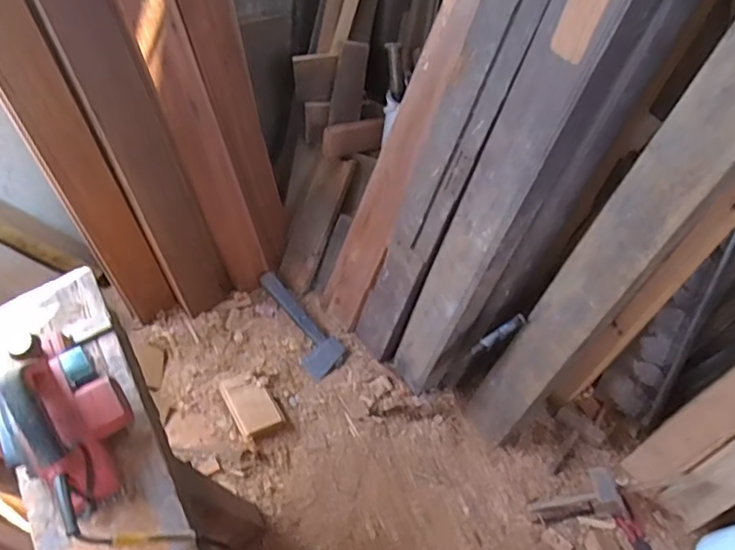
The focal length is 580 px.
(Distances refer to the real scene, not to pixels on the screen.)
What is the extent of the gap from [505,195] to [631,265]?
0.239m

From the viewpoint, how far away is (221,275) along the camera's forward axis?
1.570 meters

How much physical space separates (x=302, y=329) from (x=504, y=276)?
1.991 feet

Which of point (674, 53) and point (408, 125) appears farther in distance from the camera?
point (408, 125)

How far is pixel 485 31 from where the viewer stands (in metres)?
0.950

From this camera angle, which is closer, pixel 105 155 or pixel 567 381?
pixel 105 155

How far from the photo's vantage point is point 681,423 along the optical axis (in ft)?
4.048

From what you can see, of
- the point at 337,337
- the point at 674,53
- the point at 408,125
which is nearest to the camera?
the point at 674,53

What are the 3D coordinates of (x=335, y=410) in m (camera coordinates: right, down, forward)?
(-0.079, 0.338, 1.446)

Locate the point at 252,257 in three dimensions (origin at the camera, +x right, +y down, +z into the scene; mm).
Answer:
(-316, -48, 1595)

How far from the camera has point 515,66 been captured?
924 millimetres

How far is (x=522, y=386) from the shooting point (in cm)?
123.7

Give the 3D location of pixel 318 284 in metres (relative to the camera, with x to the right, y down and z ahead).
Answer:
(-0.141, 0.026, 1.650)

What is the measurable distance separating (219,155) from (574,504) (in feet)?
3.733

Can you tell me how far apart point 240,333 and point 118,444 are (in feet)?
2.399

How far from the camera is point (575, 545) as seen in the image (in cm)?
125.9

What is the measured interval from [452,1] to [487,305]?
23.86 inches

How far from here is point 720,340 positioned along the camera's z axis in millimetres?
1363

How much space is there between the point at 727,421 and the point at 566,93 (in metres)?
0.777

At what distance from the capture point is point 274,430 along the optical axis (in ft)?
4.548

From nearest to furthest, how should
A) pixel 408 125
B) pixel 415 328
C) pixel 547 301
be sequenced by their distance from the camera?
pixel 547 301
pixel 408 125
pixel 415 328

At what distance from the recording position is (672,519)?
49.90 inches
